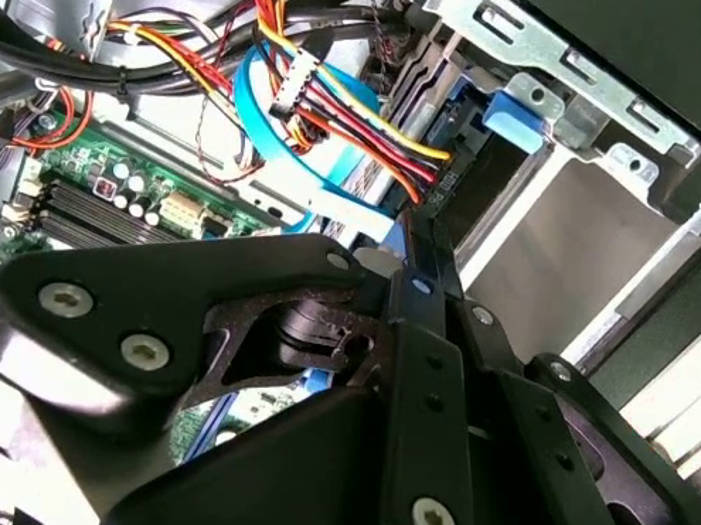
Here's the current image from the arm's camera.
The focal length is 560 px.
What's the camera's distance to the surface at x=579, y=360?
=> roughly 17.7 centimeters
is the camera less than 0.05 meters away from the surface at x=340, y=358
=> no
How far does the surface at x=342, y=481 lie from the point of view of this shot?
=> roughly 7.2 centimeters
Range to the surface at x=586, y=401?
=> roughly 11.1 centimeters
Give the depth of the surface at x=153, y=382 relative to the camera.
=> roughly 6.9 centimeters
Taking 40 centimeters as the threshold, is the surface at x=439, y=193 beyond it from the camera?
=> no
